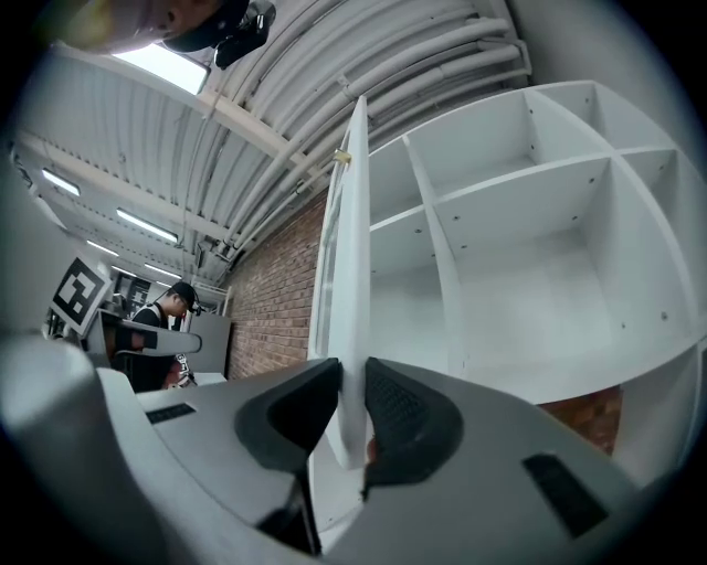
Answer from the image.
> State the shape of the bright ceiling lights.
Long and rectangular
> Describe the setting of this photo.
It is an indoor workspace with a brick wall and exposed pipes along the ceiling.
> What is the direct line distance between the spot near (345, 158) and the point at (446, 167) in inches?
19.2 in.
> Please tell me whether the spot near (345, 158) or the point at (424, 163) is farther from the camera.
The point at (424, 163).
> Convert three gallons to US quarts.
Three gallons is equal to 12 US quarts.
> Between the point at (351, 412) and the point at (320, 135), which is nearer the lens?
The point at (351, 412).
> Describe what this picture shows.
A gripper with black fingertips is holding the edge of a white door beside an empty white shelving unit, while a person in a dark cap is visible in the background on the left.
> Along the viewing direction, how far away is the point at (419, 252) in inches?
16.3 in.
